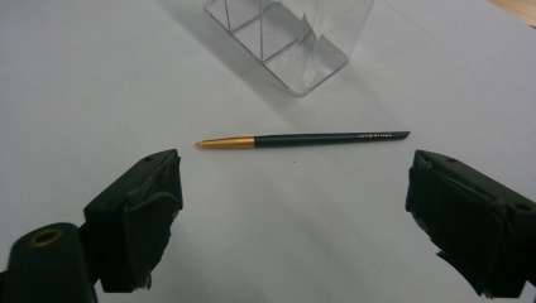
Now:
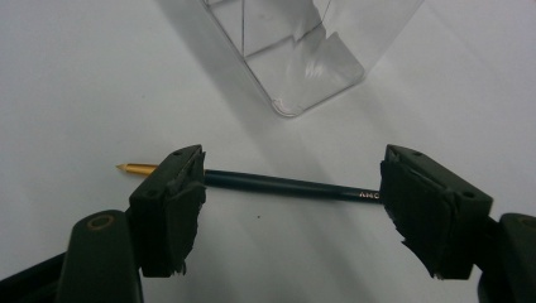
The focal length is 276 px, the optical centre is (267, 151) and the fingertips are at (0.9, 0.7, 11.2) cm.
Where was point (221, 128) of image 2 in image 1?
[255, 109]
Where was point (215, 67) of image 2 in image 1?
[242, 71]
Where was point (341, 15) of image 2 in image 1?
[324, 22]
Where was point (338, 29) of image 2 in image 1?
[323, 32]
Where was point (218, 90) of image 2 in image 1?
[248, 86]
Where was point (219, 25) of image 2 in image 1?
[240, 44]
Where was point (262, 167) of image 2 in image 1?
[290, 130]
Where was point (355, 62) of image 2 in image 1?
[339, 52]
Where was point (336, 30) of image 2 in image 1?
[322, 33]
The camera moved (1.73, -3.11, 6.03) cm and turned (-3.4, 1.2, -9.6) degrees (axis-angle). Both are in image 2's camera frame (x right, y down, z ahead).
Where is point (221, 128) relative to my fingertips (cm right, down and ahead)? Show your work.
Match in image 1: (255, 109)
Lens distortion: small
Without the rotation = (255, 109) rotated by (3.4, -1.2, 9.6) degrees = (258, 90)
Shift in y = 90 − 128 = -38 px
Pixels from centre = 90 − 151 = -61 px
Depth = (focal length × move down − pixels from centre × move ahead) ÷ shift = (276 × (-3.11) − (-61) × 6.03) ÷ (-38) = (-858.36 − (-367.83)) ÷ (-38) = -490.53 ÷ (-38) = 12.9 cm
Right of the camera = (x − centre x) × depth ÷ focal length = (221 − 267) × 12.9 ÷ 276 = -2.1 cm
Down from the camera = (y − centre y) × depth ÷ focal length = (128 − 151) × 12.9 ÷ 276 = -1.1 cm
Offset = (right, down, depth) − fingertips = (-2.1, -1.1, 12.9) − (0.9, 0.7, 11.2) = (-3.0, -1.8, 1.7) cm
Between the fingers? no
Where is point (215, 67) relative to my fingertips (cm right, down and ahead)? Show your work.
Match in image 1: (242, 71)
Lens distortion: small
Without the rotation = (242, 71) rotated by (3.4, -1.2, 9.6) degrees = (251, 49)
Shift in x = 251 − 215 = 36 px
Pixels from centre = 251 − 267 = -16 px
Depth = (focal length × move right − pixels from centre × move ahead) ÷ shift = (276 × 1.73 − (-16) × 6.03) ÷ 36 = (477.48 − (-96.48)) ÷ 36 = 573.96 ÷ 36 = 15.9 cm
Right of the camera = (x − centre x) × depth ÷ focal length = (215 − 267) × 15.9 ÷ 276 = -3.0 cm
Down from the camera = (y − centre y) × depth ÷ focal length = (67 − 151) × 15.9 ÷ 276 = -4.8 cm
Offset = (right, down, depth) − fingertips = (-3.0, -4.8, 15.9) − (0.9, 0.7, 11.2) = (-3.9, -5.5, 4.7) cm
Between the fingers? no
